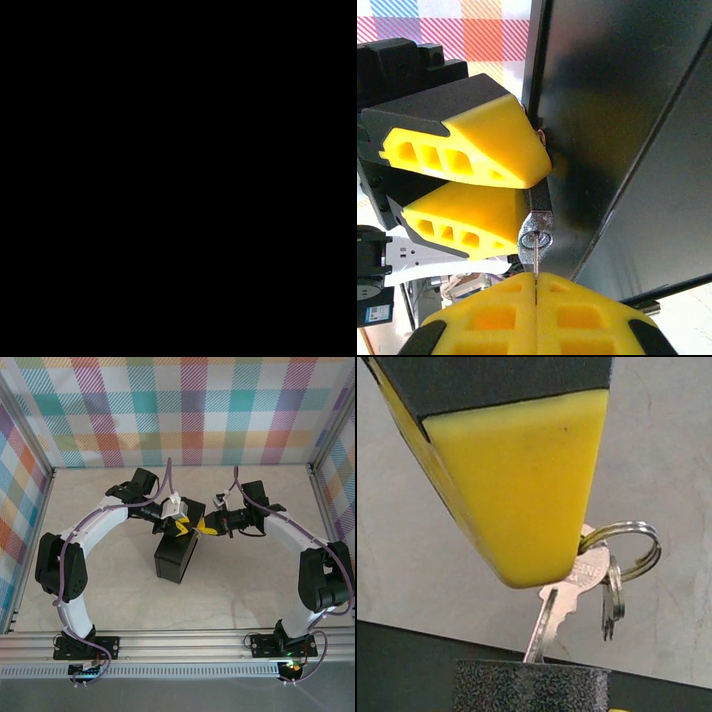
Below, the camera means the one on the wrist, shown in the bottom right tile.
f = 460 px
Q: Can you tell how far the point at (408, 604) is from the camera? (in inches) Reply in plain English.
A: The point at (408, 604) appears at a camera distance of 12.5 in.
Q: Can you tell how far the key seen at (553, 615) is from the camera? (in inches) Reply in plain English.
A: The key seen at (553, 615) appears at a camera distance of 3.9 in.
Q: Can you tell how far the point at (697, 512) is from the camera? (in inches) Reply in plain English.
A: The point at (697, 512) appears at a camera distance of 13.9 in.
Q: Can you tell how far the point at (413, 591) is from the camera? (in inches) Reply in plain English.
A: The point at (413, 591) appears at a camera distance of 12.7 in.
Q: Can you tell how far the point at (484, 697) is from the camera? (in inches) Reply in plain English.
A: The point at (484, 697) appears at a camera distance of 3.4 in.
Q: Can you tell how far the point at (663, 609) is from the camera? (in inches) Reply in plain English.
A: The point at (663, 609) appears at a camera distance of 12.2 in.
